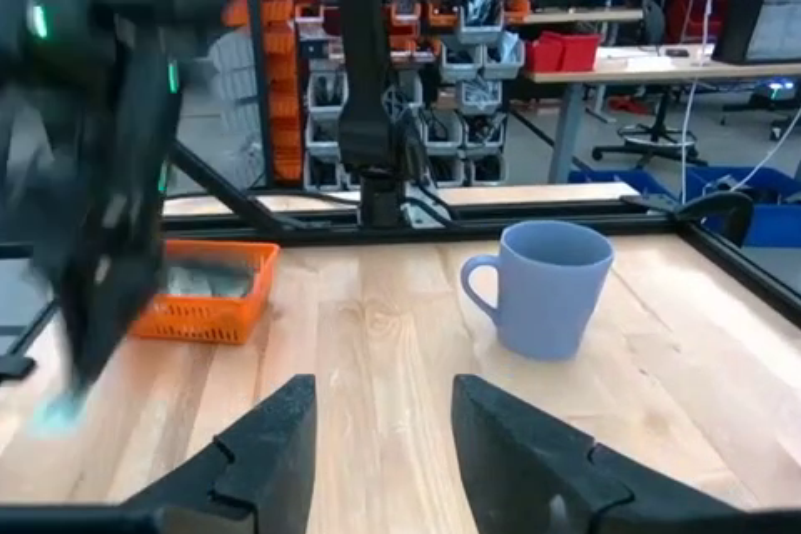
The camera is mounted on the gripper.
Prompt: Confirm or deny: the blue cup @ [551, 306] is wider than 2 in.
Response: Yes

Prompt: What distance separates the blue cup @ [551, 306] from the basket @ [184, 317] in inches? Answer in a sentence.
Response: The estimated distance from the basket @ [184, 317] to the blue cup @ [551, 306] is 12.4 in.

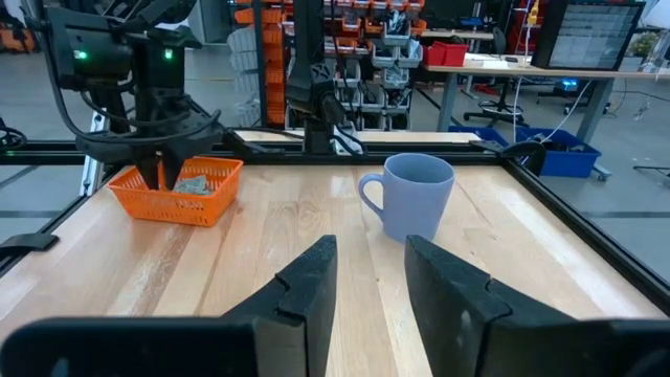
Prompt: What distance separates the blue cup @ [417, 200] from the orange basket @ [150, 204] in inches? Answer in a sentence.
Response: The estimated distance from the orange basket @ [150, 204] to the blue cup @ [417, 200] is 13.6 in.

